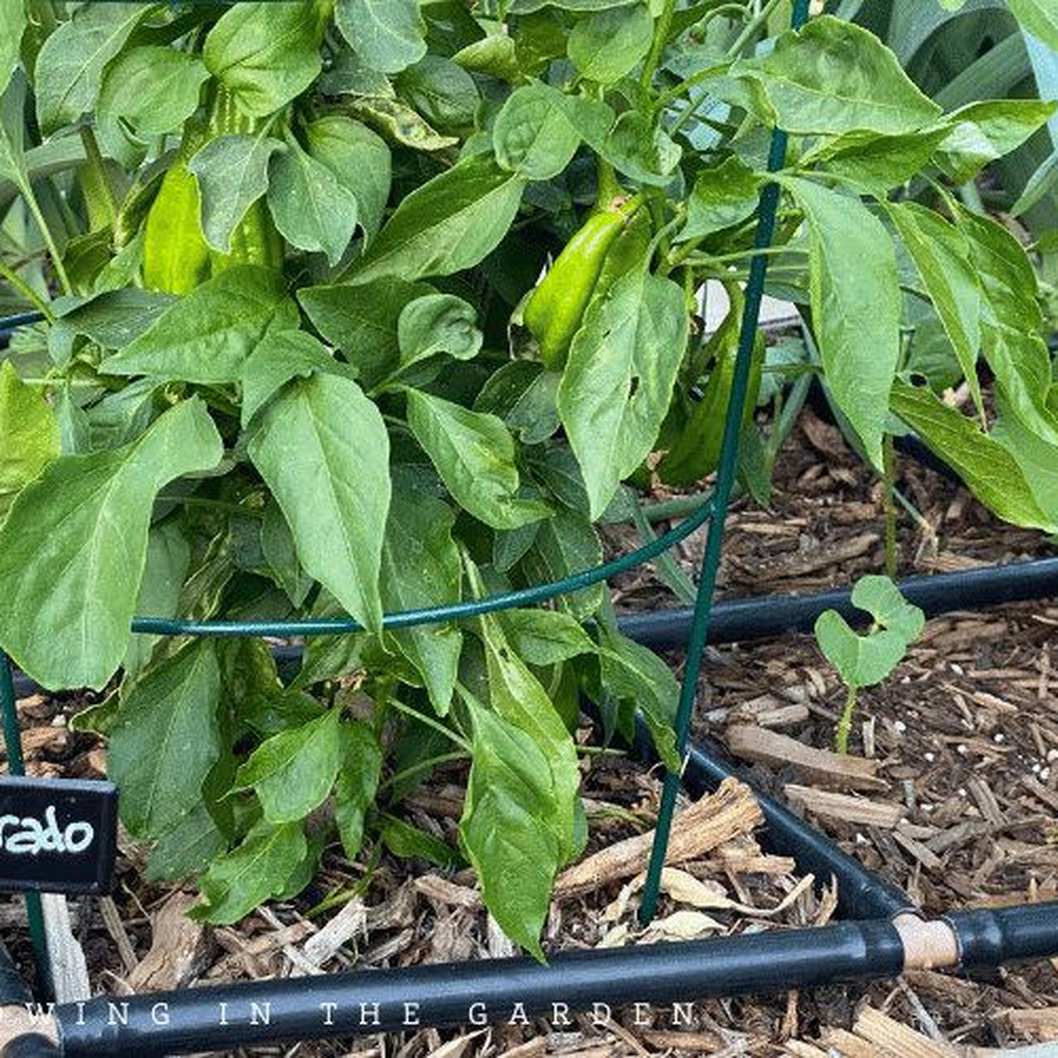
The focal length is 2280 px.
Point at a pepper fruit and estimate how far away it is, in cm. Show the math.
Position in the image: (712, 407)
Endpoints: (680, 483), (739, 299)
Apparent size = sqrt((739 - 680)^2 + (483 - 299)^2) = 193 px
Actual size ≈ 7.5 cm
Depth = focal length * actual size / apparent size = 2280 * 7.5 / 193 = 88.6 cm
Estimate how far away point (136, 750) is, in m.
0.86
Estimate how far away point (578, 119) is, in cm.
72.5
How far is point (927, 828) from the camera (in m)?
1.06
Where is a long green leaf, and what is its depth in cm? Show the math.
Position in the image: (87, 551)
Endpoints: (22, 667), (193, 398)
Apparent size = sqrt((193 - 22)^2 + (667 - 398)^2) = 319 px
Actual size ≈ 10.3 cm
Depth = focal length * actual size / apparent size = 2280 * 10.3 / 319 = 73.6 cm
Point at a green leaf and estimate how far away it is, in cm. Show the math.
Position in the image: (853, 305)
Endpoints: (832, 191), (877, 466)
Apparent size = sqrt((877 - 832)^2 + (466 - 191)^2) = 279 px
Actual size ≈ 8.7 cm
Depth = focal length * actual size / apparent size = 2280 * 8.7 / 279 = 71.1 cm
